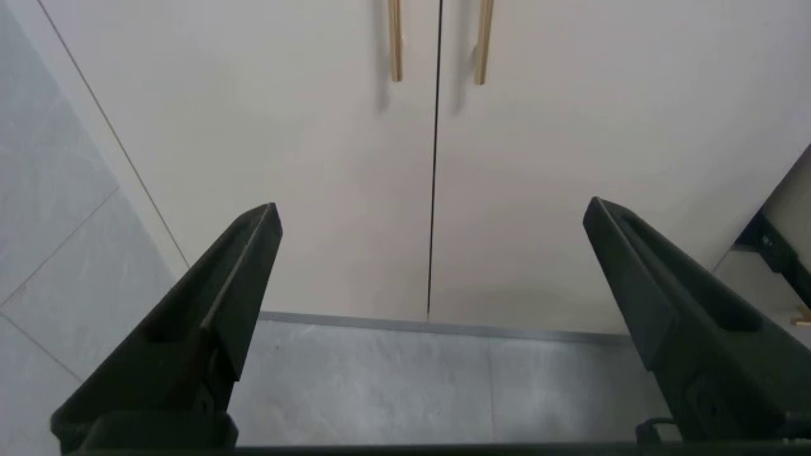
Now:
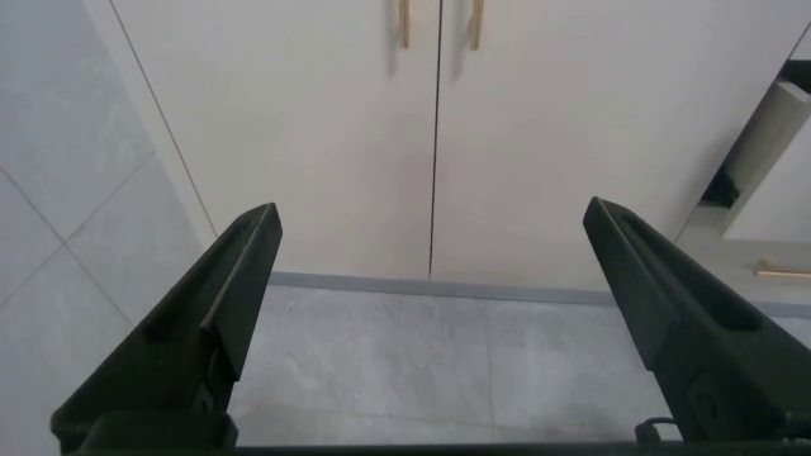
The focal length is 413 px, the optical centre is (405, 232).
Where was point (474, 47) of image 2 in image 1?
[479, 82]
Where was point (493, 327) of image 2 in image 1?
[497, 369]
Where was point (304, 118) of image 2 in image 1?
[283, 155]
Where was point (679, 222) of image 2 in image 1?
[711, 261]
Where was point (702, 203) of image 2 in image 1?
[737, 246]
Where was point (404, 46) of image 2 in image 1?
[397, 79]
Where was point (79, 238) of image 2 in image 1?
[13, 304]
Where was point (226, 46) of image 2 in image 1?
[188, 76]
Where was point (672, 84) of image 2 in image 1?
[710, 120]
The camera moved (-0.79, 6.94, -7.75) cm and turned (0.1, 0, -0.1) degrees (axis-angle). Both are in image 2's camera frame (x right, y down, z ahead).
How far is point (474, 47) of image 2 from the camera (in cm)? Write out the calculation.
In image 1: (479, 82)
Lens distortion: small
Without the rotation = (479, 82) rotated by (-0.1, 0, 0.1) degrees = (479, 83)
Disparity in y = 83 - 47 = 36 px
Pixels from centre = 83 - 232 = -149 px
Depth = (focal length * move down - pixels from centre * move ahead) / disparity = (413 * 6.94 - (-149) * (-7.75)) / 36 = (2866.22 - 1154.75) / 36 = 1711.47 / 36 = 47.5 cm
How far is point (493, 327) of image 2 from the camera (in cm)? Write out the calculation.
In image 1: (497, 369)
Lens distortion: small
Without the rotation = (497, 369) rotated by (-0.1, 0, 0.1) degrees = (497, 370)
Disparity in y = 370 - 327 = 43 px
Pixels from centre = 370 - 232 = 138 px
Depth = (focal length * move down - pixels from centre * move ahead) / disparity = (413 * 6.94 - 138 * (-7.75)) / 43 = (2866.22 - (-1069.5)) / 43 = 3935.72 / 43 = 91.5 cm
